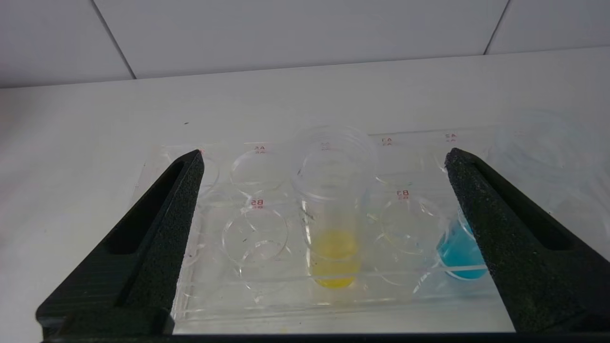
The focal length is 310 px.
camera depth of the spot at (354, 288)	198 mm
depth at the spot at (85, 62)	333 mm
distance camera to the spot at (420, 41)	332 mm
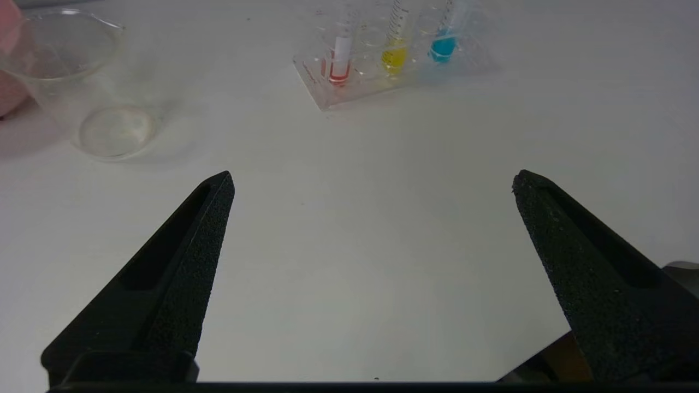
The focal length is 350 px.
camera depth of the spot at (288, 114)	397 mm
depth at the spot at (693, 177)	450 mm
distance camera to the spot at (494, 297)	328 mm
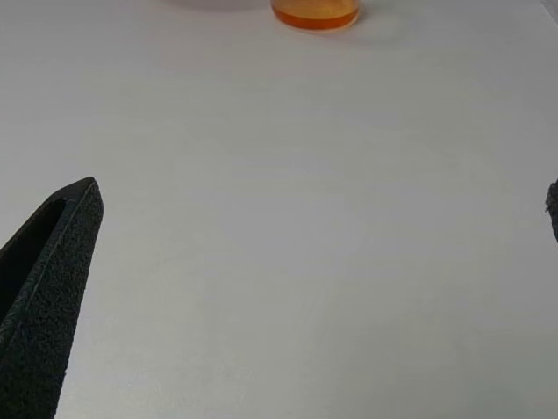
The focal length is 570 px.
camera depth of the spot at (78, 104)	379 mm
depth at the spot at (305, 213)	305 mm
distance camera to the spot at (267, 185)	322 mm
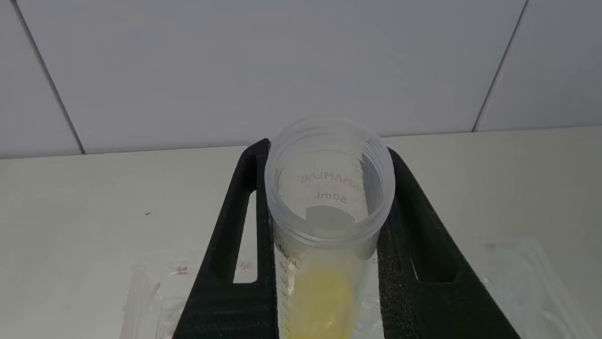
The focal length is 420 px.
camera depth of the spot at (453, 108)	422 mm
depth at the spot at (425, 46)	366 mm
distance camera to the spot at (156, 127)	394 mm
